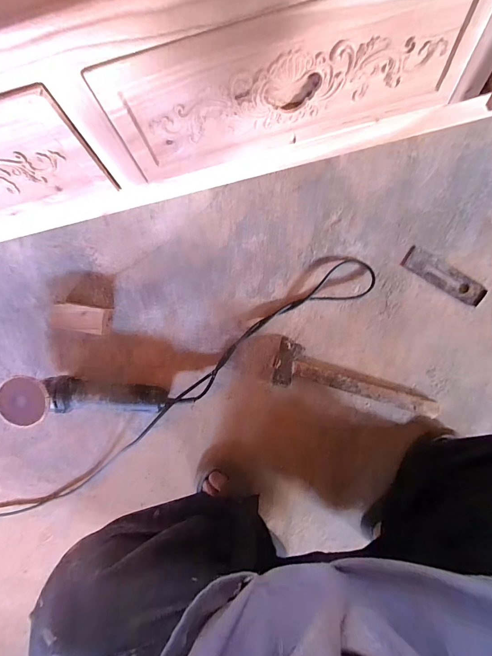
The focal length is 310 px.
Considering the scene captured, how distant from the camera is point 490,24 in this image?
28.4 cm

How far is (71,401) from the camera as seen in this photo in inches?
23.42

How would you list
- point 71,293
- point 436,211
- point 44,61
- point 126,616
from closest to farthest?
point 44,61 → point 126,616 → point 436,211 → point 71,293

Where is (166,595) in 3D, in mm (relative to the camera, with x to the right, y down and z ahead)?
(-80, 272, 314)

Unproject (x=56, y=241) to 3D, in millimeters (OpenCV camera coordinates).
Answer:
(-380, -173, 629)

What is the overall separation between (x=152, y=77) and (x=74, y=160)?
126 mm

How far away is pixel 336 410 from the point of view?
24.88 inches

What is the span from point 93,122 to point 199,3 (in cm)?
14.1

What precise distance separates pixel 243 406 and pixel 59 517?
1.588 feet

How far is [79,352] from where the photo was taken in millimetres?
654

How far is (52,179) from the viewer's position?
0.358m

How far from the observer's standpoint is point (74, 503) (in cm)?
68.0

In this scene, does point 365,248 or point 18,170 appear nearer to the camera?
point 18,170

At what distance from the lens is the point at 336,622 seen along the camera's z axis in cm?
19.9

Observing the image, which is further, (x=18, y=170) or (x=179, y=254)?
(x=179, y=254)

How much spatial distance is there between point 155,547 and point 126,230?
536 millimetres

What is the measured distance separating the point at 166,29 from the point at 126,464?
2.303ft

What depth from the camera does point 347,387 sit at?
1.943ft

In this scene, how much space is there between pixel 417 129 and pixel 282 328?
1.208 ft

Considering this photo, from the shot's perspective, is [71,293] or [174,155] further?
[71,293]

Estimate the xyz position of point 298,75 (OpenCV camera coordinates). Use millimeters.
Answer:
(50, -240, 297)

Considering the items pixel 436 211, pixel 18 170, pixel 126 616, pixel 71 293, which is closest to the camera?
pixel 126 616

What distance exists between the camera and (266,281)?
2.013ft
